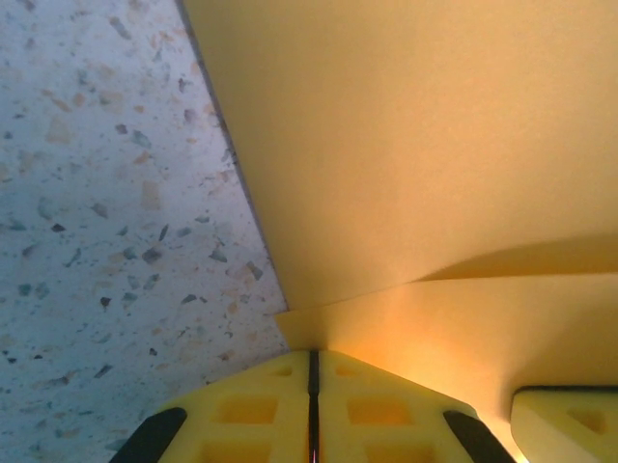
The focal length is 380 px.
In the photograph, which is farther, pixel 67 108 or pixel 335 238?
pixel 335 238

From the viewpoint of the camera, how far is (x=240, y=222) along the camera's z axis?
7.8 centimetres

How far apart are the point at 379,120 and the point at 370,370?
0.05 metres

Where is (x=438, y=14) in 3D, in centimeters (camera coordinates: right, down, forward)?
(2.2, -3.7, 6.4)

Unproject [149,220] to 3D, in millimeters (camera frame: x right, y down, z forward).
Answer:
(-30, -2, 70)

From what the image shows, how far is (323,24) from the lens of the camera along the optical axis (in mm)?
67

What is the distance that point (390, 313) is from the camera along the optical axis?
84mm

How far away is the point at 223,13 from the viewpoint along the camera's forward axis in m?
0.07

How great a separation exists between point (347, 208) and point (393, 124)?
19 mm

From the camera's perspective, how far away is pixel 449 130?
0.07m

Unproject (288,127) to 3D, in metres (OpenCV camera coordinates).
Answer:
(-0.004, -0.020, 0.073)

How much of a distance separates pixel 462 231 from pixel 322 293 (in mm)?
33

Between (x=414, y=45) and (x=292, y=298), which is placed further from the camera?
(x=292, y=298)

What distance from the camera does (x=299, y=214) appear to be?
0.08 meters

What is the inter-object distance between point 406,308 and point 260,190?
41 millimetres

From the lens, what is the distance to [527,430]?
0.250 ft

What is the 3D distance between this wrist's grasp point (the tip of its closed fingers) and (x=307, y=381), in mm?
22

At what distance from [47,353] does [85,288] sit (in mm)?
13

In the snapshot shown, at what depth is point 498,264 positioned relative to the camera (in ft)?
0.24

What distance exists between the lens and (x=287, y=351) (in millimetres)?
90

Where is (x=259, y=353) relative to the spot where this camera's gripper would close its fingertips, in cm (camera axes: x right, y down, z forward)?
(-1.3, -0.6, -0.6)

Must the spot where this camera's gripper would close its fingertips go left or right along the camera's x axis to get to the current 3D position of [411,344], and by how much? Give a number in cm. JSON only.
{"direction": "right", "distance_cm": 2.2}

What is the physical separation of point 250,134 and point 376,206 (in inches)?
1.14
